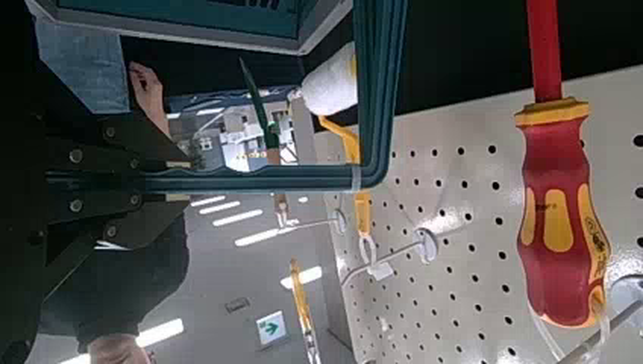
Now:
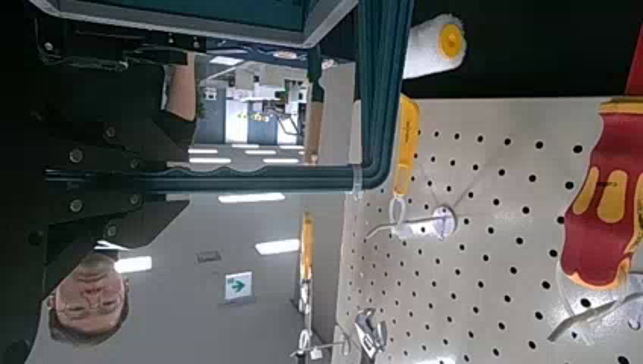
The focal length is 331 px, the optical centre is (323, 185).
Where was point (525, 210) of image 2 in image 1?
[498, 221]
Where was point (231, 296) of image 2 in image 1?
[266, 340]
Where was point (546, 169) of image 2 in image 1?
[506, 173]
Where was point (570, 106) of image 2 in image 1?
[511, 103]
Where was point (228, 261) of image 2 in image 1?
[256, 305]
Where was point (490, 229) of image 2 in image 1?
[471, 247]
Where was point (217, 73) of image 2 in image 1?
[207, 122]
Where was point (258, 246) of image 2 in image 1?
[283, 282]
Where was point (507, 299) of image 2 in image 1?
[508, 321]
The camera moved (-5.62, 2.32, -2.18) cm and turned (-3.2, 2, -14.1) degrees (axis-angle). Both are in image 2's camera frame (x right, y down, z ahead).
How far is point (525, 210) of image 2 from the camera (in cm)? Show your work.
Match in image 1: (498, 221)
Lens distortion: small
Without the rotation = (498, 221) rotated by (3.2, -2, 14.1) degrees = (471, 241)
Disparity in x = 471 - 525 = -54 px
Pixels from centre = 471 - 323 = 148 px
Depth = (focal length * move right - pixels from centre * move ahead) / disparity = (331 * (-5.62) - 148 * (-2.18)) / (-54) = (-1860.22 - (-322.64)) / (-54) = -1537.58 / (-54) = 28.5 cm
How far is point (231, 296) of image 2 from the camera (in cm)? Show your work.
Match in image 1: (266, 340)
Lens distortion: small
Without the rotation = (266, 340) rotated by (3.2, -2, 14.1) degrees = (222, 300)
Disparity in x = 222 - 231 = -9 px, too small to triangulate
Depth by eye ≈ 264.4 cm
